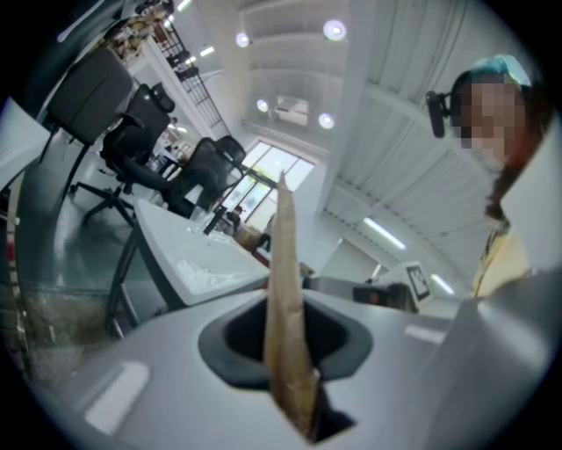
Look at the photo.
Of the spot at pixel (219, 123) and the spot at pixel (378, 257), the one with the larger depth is the spot at pixel (219, 123).
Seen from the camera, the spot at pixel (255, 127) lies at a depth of 17.5ft.
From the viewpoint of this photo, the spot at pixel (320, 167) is 15.4ft away.
